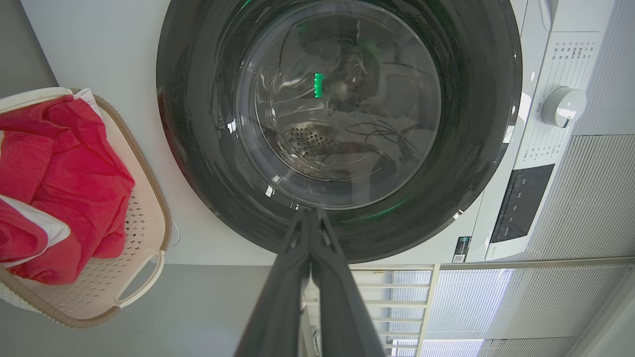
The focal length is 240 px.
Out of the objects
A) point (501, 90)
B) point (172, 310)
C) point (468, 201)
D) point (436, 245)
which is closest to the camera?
point (501, 90)

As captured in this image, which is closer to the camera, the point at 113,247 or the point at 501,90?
the point at 501,90

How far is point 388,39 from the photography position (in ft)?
0.976

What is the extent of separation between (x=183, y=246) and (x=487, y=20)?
0.586 metres

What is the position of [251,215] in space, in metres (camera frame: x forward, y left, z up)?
(0.379, 0.102, -0.066)

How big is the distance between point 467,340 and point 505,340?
217 mm

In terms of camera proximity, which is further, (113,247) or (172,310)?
(172,310)

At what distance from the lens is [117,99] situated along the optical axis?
34.5cm

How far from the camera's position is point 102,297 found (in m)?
0.326

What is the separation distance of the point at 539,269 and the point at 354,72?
140.4cm

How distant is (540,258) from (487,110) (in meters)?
1.246

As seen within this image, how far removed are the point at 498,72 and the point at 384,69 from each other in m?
0.127

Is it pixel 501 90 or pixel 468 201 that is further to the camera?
pixel 468 201

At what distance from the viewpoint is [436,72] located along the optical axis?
295 mm

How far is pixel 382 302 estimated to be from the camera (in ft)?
4.525

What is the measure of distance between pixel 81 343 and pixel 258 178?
1.319 ft

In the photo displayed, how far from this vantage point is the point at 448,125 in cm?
31.2

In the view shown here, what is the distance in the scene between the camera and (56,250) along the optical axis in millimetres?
244

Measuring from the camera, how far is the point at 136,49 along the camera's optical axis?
0.311 metres

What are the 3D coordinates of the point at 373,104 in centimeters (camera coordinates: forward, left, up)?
(33.7, -7.8, 9.6)

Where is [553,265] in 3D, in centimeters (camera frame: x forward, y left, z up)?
(108.7, -110.9, -43.0)

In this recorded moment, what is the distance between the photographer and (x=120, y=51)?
1.029 ft

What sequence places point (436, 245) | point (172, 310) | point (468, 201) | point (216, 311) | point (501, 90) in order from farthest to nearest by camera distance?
point (216, 311), point (172, 310), point (436, 245), point (468, 201), point (501, 90)
